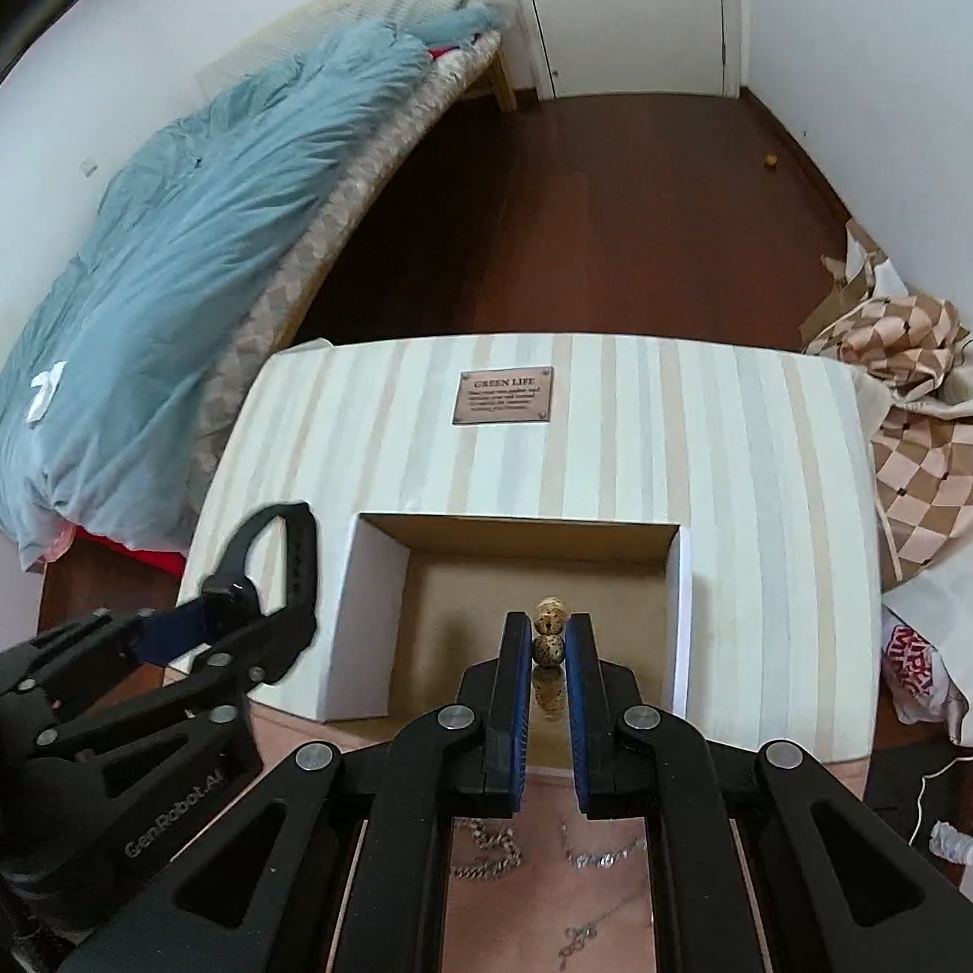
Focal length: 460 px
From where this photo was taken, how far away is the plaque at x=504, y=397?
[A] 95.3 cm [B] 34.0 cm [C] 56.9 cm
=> B
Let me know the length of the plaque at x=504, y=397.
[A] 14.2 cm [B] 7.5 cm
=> B
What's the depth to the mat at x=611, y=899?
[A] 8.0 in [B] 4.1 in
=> A
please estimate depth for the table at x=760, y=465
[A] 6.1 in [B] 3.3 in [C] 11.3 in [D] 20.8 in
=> C
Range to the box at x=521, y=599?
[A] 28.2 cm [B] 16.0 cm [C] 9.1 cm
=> A
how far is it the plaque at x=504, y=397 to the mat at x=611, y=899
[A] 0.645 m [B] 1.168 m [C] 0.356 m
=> C
